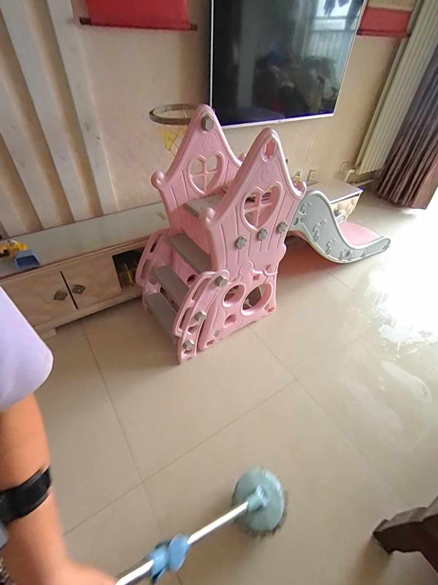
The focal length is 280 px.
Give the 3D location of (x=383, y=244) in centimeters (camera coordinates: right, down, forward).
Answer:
(111.2, -32.2, 187.5)

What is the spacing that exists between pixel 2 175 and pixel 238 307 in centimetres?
114.0

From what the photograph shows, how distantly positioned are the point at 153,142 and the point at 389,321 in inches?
61.52

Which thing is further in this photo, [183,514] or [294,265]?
[294,265]

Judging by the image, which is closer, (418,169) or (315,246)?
(315,246)

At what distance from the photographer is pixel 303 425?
116.4 cm

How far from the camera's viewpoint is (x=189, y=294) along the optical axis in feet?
3.68

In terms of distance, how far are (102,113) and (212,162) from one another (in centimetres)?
53.1

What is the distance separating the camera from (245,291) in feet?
4.22

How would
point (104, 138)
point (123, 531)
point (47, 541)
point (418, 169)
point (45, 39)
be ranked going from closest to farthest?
point (47, 541) < point (123, 531) < point (45, 39) < point (104, 138) < point (418, 169)

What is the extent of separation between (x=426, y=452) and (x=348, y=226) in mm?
1442

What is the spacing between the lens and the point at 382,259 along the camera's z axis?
6.168 ft

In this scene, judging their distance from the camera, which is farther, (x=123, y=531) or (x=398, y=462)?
(x=398, y=462)

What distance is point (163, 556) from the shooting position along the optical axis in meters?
0.50

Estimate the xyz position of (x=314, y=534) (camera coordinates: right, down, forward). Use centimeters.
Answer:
(30.9, 77.8, 89.6)

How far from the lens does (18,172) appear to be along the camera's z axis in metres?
1.18

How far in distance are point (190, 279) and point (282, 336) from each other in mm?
592

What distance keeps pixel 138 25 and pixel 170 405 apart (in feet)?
5.14

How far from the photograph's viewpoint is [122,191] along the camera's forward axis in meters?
1.50

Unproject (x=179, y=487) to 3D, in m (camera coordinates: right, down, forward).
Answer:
(-0.141, 0.705, 1.006)

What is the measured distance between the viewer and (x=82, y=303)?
1369 mm

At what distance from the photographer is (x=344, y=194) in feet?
6.76

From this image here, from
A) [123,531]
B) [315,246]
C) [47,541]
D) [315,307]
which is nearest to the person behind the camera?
[47,541]
